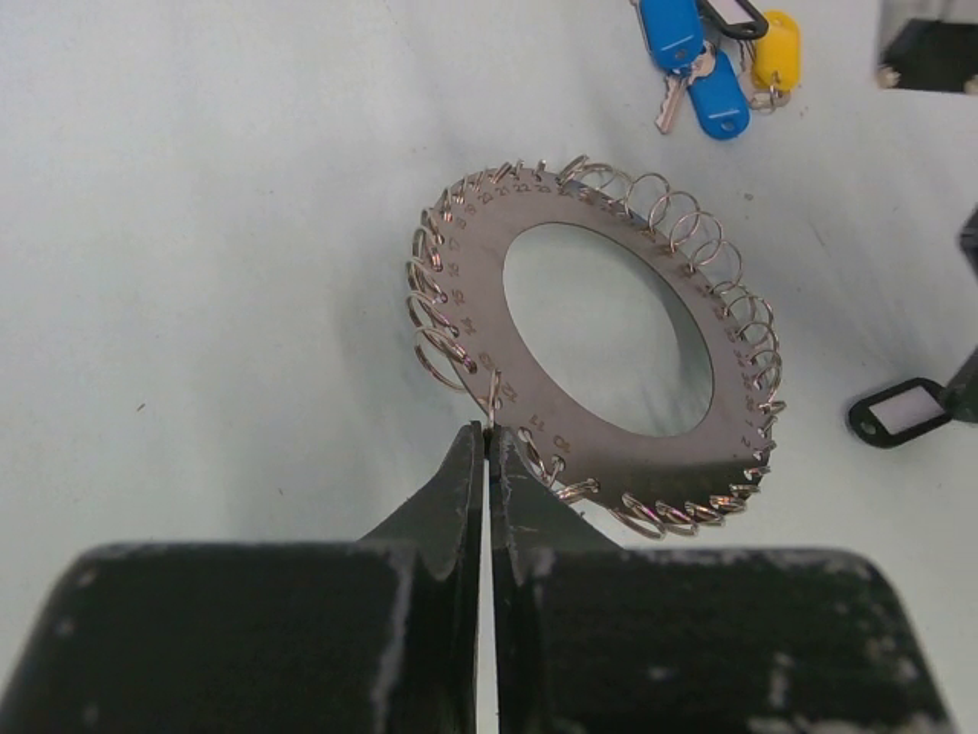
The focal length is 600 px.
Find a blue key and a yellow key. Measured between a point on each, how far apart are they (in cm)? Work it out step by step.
Blue key: pixel (667, 29), depth ~ 26.7 cm
Yellow key: pixel (780, 49), depth ~ 27.7 cm
Gap across the image ~ 5.6 cm
Depth gap = 27.7 - 26.7 = 1.0 cm
Straight-line distance = sqrt(gap across the image**2 + depth gap**2) = sqrt(5.6**2 + 1.0**2) = 5.7 cm
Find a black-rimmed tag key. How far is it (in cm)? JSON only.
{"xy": [744, 29], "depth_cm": 26.9}
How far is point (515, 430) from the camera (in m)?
0.164
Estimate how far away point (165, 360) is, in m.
0.206
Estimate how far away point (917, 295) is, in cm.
26.2
